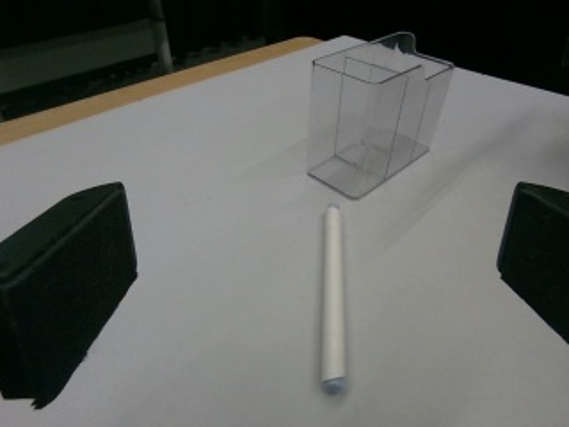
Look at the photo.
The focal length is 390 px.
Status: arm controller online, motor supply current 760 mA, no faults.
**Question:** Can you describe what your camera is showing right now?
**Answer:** A white pen-like stick lies on a white tabletop in front of a clear plastic container with compartments, between two dark gripper fingers.

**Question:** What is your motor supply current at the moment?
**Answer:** My motor supply current is 760 mA.

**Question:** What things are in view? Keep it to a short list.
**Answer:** White pen-like stick, clear plastic container, white tabletop, dark gripper fingers.

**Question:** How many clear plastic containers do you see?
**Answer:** Just one.

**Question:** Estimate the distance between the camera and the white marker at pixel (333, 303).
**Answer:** About 23.8 cm from the camera.

